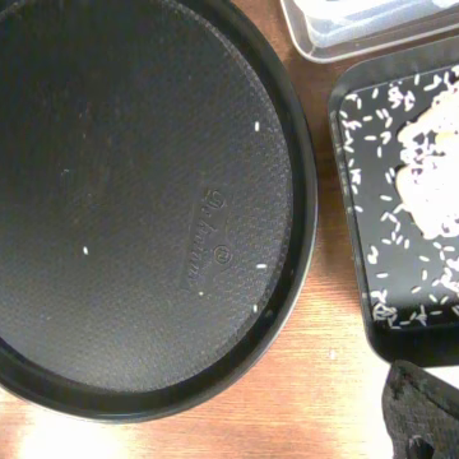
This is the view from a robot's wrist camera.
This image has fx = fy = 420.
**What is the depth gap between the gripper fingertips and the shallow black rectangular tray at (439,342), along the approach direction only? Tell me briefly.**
That'd be 141 mm.

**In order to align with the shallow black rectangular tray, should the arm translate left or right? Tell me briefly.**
From what I can see, right.

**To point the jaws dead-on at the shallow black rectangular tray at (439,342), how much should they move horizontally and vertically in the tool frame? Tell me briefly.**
It's 164 mm right and 106 mm down.

